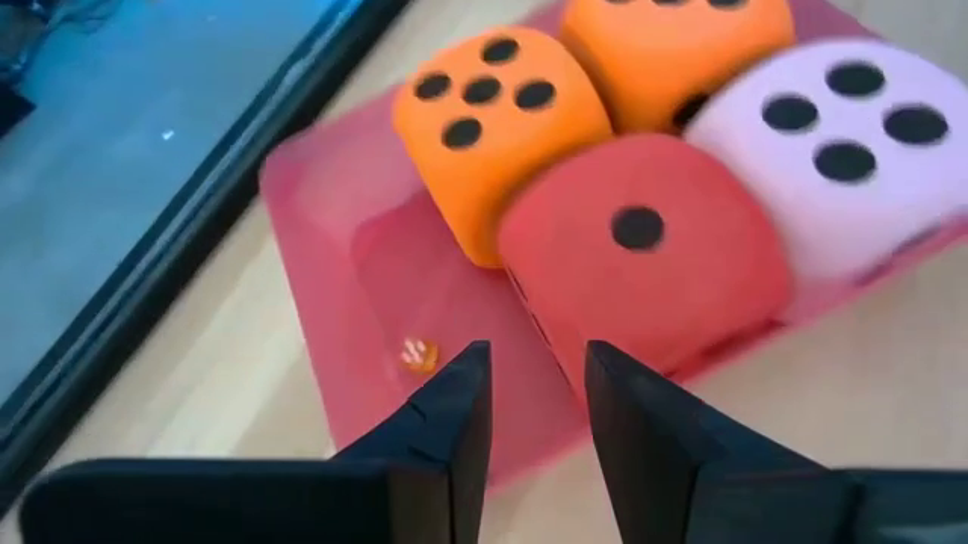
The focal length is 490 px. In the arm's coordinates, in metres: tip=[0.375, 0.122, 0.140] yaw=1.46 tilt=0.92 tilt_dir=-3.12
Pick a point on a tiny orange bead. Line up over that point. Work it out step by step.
Tiny orange bead: at (419, 355)
Where the gripper would land: (564, 473)
Gap right in the picture ~ -0.068 m
Gap up in the picture ~ 0.056 m
Picture right, in the arm's axes = (cos(yaw), sin(yaw)) = (cos(1.46), sin(1.46)) = (0.111, 0.994)
Picture up, in the arm's axes = (-sin(yaw), cos(yaw)) = (-0.994, 0.111)
Move = gap right * picture right + gap up * picture up = -0.068 * (0.111, 0.994) + 0.056 * (-0.994, 0.111) = (-0.063, -0.061) m
Target = tip + move = (0.375, 0.122) + (-0.063, -0.061) = (0.312, 0.061) m
Length of the move = sqrt((-0.063)**2 + (-0.061)**2) = 0.088 m
Already lined up (within 0.02 m)? 0.088 >= 0.02, so no
